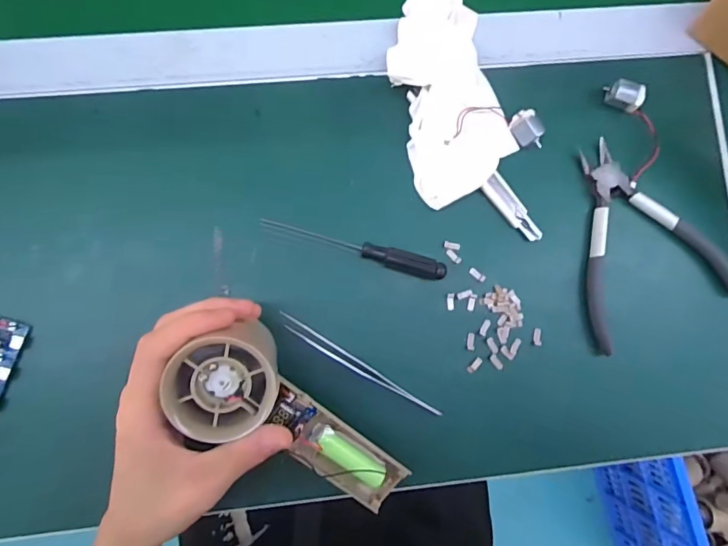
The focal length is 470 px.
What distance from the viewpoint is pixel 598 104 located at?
35.8cm

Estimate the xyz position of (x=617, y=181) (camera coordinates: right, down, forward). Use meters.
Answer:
(0.187, -0.067, 0.347)

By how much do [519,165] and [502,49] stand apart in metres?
0.091

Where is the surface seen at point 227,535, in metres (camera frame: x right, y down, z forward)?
(-0.119, 0.229, 0.409)

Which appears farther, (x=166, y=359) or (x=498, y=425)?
(x=498, y=425)

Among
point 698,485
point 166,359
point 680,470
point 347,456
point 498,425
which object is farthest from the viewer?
point 698,485

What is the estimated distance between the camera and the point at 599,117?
357mm

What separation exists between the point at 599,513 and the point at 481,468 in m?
0.886

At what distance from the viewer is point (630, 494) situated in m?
0.910

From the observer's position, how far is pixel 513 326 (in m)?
0.340

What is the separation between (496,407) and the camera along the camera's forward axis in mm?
333

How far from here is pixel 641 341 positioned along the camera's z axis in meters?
0.351

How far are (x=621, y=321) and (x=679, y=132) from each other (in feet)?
0.509

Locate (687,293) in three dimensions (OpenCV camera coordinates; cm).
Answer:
(24.4, 1.6, 35.4)

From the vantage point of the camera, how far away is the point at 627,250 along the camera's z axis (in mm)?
349

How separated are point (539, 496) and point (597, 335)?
93.5 centimetres

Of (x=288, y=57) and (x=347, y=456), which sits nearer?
(x=347, y=456)

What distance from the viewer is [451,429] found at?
1.076ft

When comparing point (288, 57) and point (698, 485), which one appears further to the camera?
point (698, 485)

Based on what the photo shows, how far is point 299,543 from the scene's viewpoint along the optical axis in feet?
1.332

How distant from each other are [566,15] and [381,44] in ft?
0.479

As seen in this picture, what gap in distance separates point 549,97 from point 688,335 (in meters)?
0.207

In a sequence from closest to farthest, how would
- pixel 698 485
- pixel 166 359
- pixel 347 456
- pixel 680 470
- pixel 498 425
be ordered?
pixel 166 359
pixel 347 456
pixel 498 425
pixel 680 470
pixel 698 485
